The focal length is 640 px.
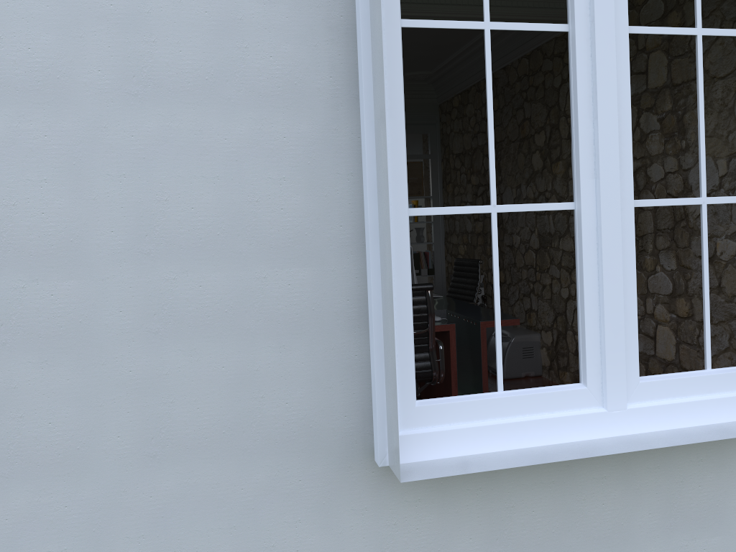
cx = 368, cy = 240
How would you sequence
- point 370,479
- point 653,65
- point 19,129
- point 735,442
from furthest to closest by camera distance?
1. point 653,65
2. point 735,442
3. point 370,479
4. point 19,129

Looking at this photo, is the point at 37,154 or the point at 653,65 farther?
the point at 653,65

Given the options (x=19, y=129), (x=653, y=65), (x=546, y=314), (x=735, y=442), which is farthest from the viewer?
(x=546, y=314)

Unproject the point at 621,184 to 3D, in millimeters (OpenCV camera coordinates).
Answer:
(789, -174, 1981)

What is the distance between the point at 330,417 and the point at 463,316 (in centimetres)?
247

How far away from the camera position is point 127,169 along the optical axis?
1.78 metres

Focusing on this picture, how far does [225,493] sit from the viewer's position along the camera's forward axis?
1.85 meters

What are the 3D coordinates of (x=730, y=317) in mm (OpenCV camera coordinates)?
(1931, 410, 3389)

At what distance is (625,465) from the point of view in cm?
214

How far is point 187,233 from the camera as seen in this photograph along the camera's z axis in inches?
71.5

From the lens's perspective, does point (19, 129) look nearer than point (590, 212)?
Yes

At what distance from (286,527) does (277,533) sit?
3cm

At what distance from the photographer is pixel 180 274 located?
1.81m

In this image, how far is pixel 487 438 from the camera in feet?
6.17

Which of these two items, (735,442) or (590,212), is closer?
(590,212)

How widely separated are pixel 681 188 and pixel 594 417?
2.26 meters

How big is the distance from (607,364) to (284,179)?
114 cm

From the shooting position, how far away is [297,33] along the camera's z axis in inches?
73.8

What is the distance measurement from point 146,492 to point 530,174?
443 centimetres

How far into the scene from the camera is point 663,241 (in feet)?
12.7

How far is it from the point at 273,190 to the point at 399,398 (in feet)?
2.31

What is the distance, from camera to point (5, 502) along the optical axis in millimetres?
1722

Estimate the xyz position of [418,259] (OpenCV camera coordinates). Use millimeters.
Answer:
(616, 236, 7742)
